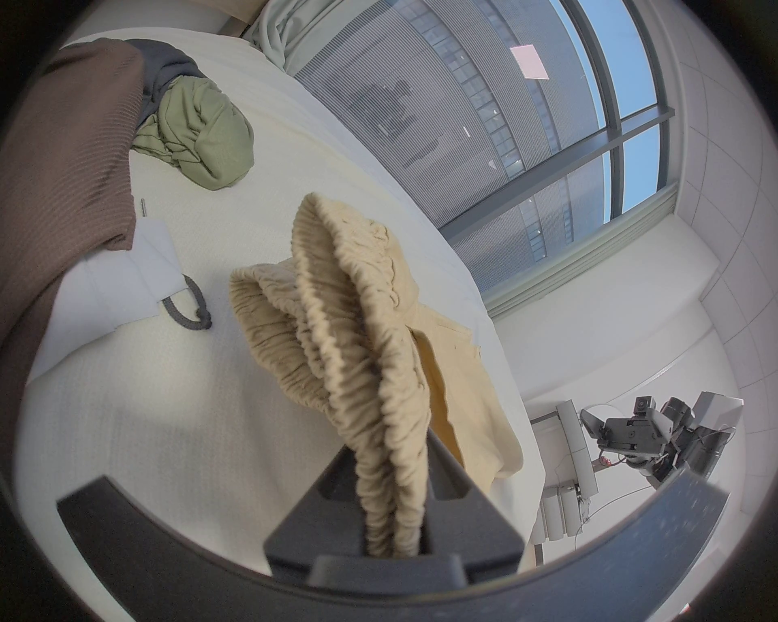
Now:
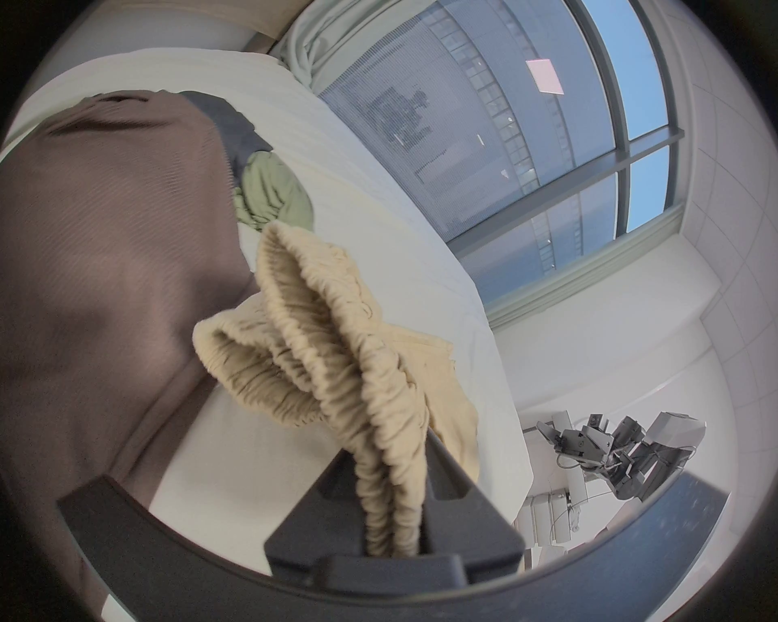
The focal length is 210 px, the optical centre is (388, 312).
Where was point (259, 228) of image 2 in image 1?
[173, 161]
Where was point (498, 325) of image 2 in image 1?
[495, 315]
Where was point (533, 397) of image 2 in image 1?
[534, 390]
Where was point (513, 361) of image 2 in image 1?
[510, 354]
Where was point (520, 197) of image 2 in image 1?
[507, 182]
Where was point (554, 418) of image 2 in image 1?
[558, 409]
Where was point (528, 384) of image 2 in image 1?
[528, 376]
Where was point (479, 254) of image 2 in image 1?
[469, 244]
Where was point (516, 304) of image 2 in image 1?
[510, 294]
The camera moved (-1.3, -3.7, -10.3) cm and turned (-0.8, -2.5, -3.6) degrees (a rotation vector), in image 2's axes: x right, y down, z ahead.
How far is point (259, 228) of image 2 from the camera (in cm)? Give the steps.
Match in image 1: (173, 161)
Lens distortion: too large to triangulate
Depth ≈ 20.2 cm
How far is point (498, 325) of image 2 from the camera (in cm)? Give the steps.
Match in image 1: (495, 315)
Lens distortion: too large to triangulate
Depth ≈ 200.9 cm
